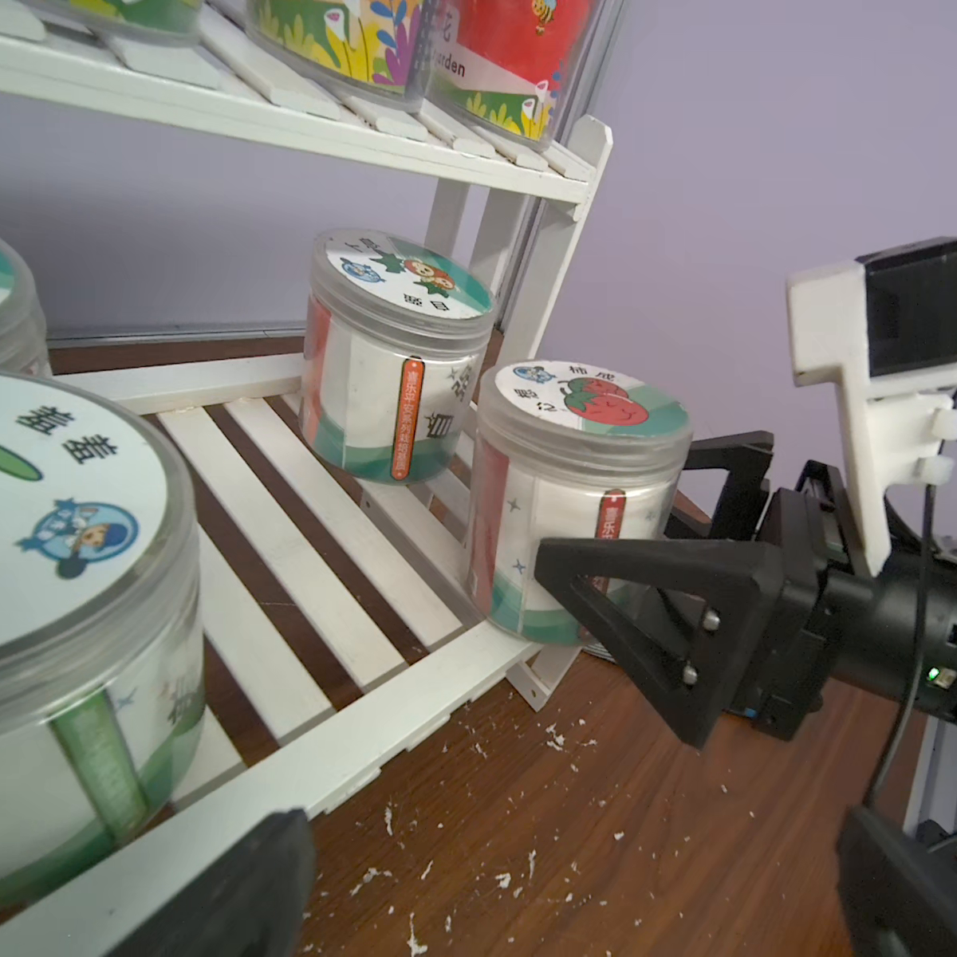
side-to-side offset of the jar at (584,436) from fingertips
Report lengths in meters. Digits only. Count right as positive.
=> 0.009
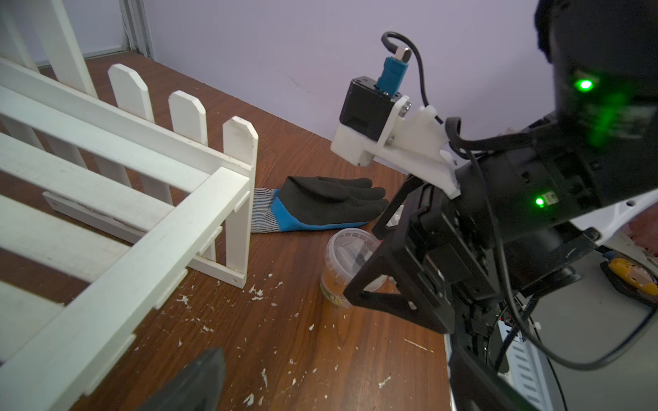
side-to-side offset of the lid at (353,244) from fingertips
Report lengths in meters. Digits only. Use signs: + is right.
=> 0.026
